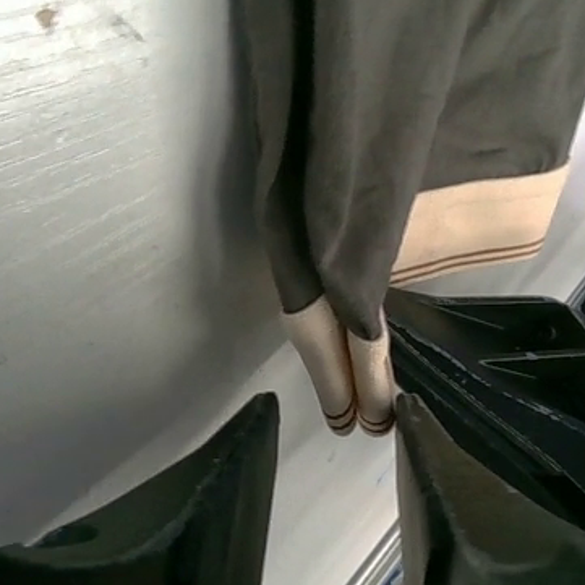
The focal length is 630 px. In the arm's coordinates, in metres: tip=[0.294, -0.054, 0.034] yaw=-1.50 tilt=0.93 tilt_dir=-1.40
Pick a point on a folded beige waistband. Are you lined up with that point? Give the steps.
Folded beige waistband: at (345, 373)
Spot straight below the gripper: (318, 388)
Gap right in the image ≈ 0.007 m
Gap up in the image ≈ 0.001 m
Image right, in the arm's axes = (cos(yaw), sin(yaw)) = (cos(-1.50), sin(-1.50)) = (0.071, -0.997)
Image up, in the arm's axes = (-sin(yaw), cos(yaw)) = (0.997, 0.071)
Move = gap right × image right + gap up × image up = 0.007 × (0.071, -0.997) + 0.001 × (0.997, 0.071) = (0.001, -0.007) m
Target = tip + move = (0.294, -0.054) + (0.001, -0.007) = (0.295, -0.061) m
Length of the move = √(0.001² + (-0.007)²) = 0.007 m
Lined up (within 0.02 m)? 0.007 < 0.02, so yes
